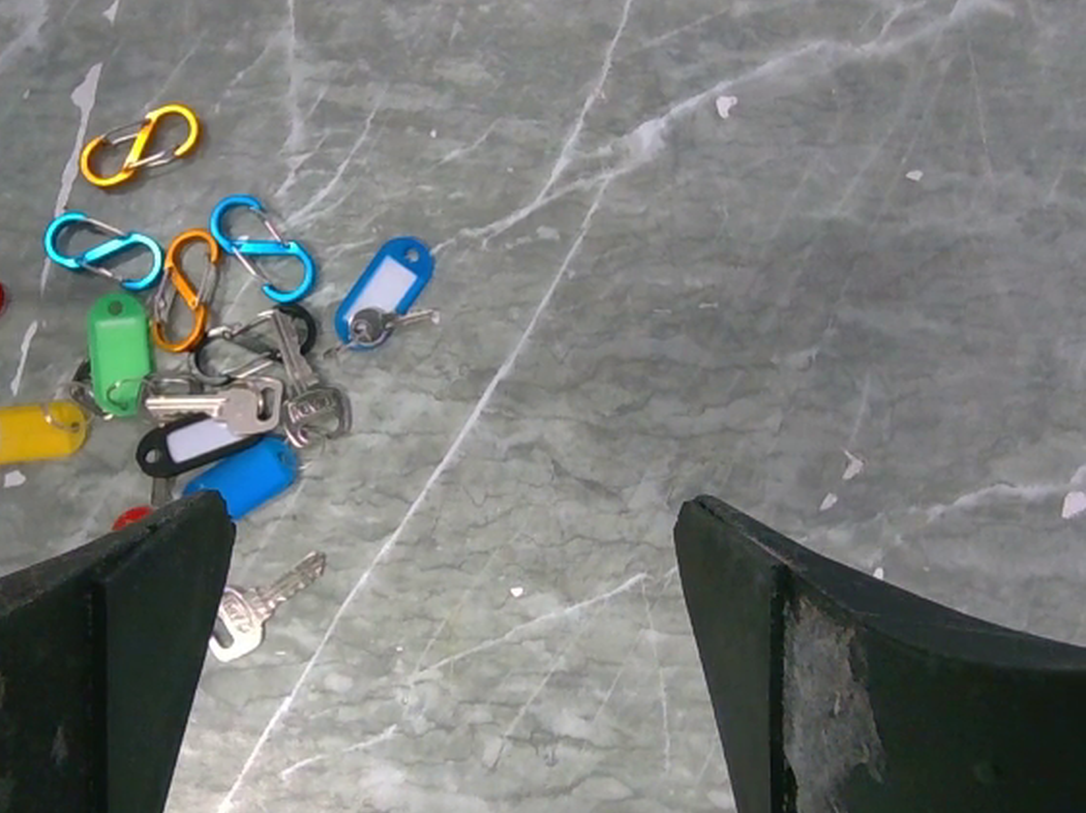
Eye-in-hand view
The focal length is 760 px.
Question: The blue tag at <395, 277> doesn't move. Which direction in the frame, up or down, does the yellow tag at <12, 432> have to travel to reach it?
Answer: up

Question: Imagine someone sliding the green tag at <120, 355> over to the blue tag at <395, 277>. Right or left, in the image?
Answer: right

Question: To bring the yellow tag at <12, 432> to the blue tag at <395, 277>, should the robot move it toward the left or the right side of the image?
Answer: right

